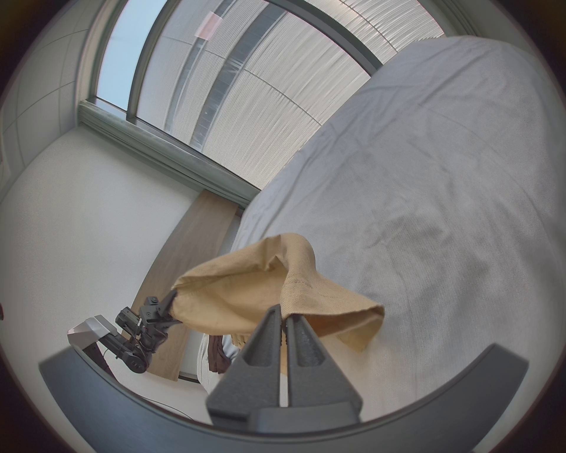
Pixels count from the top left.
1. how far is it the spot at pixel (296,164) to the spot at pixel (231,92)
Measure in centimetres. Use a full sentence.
A string stretched from the spot at pixel (296,164) to the spot at pixel (231,92) would measure 78.9 cm.
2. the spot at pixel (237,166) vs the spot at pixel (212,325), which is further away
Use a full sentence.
Of the spot at pixel (237,166) and the spot at pixel (212,325), the one sitting further away is the spot at pixel (237,166).
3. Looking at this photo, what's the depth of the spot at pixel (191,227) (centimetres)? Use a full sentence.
Seen from the camera, the spot at pixel (191,227) lies at a depth of 112.5 cm.
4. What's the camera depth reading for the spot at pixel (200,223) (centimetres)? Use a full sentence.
Looking through the camera, the spot at pixel (200,223) is about 118.9 cm away.
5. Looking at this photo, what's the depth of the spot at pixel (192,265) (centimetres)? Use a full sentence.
In camera coordinates, the spot at pixel (192,265) has a depth of 97.6 cm.
